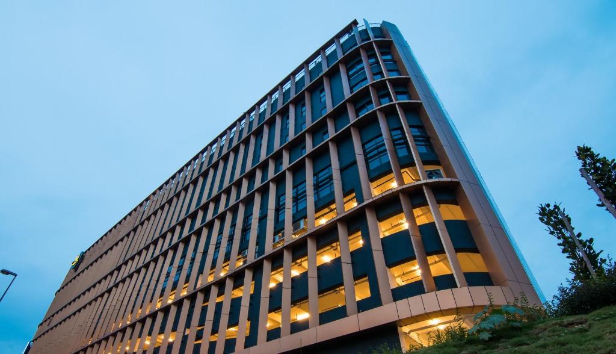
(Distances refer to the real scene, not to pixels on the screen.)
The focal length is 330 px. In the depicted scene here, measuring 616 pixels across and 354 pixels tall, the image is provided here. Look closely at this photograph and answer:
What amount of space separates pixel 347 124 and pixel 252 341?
20.0m

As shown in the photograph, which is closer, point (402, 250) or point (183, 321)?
point (402, 250)

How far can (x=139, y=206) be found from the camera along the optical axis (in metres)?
63.9

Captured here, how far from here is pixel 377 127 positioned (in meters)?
29.1

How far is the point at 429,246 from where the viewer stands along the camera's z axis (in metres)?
20.3

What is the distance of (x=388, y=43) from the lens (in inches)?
1441

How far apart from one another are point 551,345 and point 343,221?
51.5ft

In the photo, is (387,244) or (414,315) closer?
(414,315)

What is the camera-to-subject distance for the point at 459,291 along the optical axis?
1750cm

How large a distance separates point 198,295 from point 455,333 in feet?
82.9

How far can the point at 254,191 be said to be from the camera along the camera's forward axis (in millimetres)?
36000

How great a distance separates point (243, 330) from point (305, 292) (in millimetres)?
6245

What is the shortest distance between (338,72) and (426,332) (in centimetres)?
2850

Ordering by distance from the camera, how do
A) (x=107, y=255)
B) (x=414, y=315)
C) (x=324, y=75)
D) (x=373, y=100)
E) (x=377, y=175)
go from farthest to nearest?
1. (x=107, y=255)
2. (x=324, y=75)
3. (x=373, y=100)
4. (x=377, y=175)
5. (x=414, y=315)

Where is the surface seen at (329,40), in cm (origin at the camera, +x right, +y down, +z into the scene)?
(289, -1793, 4372)

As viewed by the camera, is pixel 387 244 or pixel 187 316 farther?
pixel 187 316

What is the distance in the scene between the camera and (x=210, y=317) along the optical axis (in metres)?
30.1

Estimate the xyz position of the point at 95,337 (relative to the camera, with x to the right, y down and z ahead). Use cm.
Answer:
(-2810, 2125, 4403)

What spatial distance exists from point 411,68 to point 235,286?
89.9ft

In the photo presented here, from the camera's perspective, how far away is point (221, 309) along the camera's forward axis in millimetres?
30141

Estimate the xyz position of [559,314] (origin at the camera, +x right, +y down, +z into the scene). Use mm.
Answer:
(11487, 6287, 15195)

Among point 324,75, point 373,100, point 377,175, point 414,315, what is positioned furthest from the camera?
point 324,75

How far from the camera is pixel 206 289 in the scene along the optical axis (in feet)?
108
